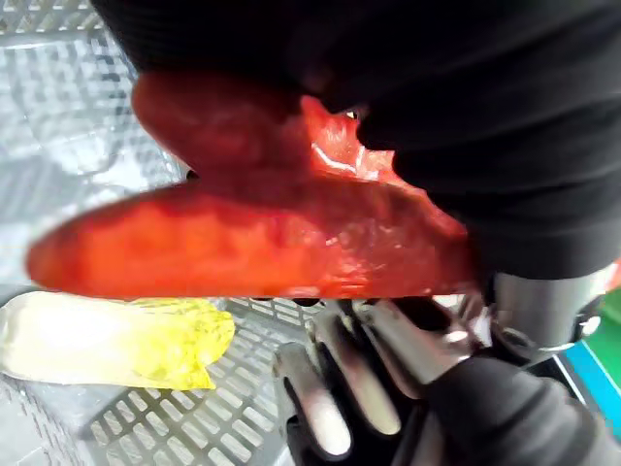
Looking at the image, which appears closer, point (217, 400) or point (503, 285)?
point (503, 285)

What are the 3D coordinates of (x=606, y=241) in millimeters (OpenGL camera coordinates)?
(64, 0, -66)

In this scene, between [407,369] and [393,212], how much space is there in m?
0.053

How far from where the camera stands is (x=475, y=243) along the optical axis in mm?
82

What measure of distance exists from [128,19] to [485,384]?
0.124 m

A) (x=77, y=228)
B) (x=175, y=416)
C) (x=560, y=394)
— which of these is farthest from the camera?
(x=175, y=416)

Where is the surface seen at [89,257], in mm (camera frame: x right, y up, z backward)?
(-49, -3, -63)

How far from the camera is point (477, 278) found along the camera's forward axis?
93mm

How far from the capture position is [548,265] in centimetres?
7.1

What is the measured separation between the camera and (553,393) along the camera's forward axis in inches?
3.44

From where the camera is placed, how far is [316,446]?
0.345 feet

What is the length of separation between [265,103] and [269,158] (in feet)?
0.043

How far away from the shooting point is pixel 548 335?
84mm

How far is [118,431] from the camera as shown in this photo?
253mm

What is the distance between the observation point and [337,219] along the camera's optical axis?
82 mm

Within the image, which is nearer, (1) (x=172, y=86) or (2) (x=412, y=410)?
(1) (x=172, y=86)

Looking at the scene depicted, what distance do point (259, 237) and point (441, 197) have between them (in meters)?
0.047

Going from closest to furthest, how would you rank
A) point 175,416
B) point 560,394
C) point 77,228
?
point 77,228 → point 560,394 → point 175,416

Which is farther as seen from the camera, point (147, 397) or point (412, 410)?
point (147, 397)

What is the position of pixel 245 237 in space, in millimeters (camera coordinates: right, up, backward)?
(-19, 2, -76)

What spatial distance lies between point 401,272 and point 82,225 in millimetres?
81

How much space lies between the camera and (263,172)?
0.077 meters

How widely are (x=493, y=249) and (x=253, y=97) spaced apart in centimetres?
7.0
